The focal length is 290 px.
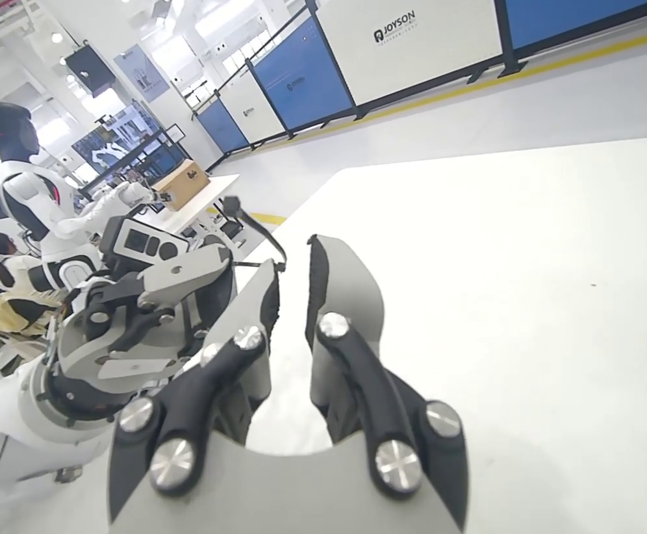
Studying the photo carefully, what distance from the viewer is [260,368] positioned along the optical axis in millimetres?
85

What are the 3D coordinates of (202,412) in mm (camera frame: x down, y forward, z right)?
(35, 69, -29)

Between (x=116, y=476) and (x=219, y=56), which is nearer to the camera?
(x=116, y=476)

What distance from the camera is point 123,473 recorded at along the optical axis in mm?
60

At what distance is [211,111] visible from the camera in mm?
4542

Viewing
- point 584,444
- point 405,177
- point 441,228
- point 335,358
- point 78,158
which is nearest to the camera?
point 335,358

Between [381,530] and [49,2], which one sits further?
[49,2]

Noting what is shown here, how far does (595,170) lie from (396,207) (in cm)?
25.0

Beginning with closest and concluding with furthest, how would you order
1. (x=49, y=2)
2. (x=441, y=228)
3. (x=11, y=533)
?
(x=441, y=228) < (x=11, y=533) < (x=49, y=2)

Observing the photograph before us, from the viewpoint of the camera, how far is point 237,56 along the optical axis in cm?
464.9

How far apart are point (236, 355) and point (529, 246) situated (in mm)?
351

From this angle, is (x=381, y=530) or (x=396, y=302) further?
(x=396, y=302)

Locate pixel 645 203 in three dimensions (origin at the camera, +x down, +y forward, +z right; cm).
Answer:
(-6.1, 29.2, 30.6)

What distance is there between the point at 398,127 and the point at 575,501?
265.2 centimetres

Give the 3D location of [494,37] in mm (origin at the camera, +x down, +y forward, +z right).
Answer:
(-1630, 2077, 1201)

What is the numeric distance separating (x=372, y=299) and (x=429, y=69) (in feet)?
9.933

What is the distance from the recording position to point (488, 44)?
2124mm

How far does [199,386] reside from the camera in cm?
7.4

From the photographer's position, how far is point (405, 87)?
268.1 centimetres

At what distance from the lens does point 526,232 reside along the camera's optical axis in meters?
0.341

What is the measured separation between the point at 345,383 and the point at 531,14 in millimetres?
2771

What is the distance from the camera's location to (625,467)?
19.0 cm

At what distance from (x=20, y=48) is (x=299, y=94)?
364.1cm
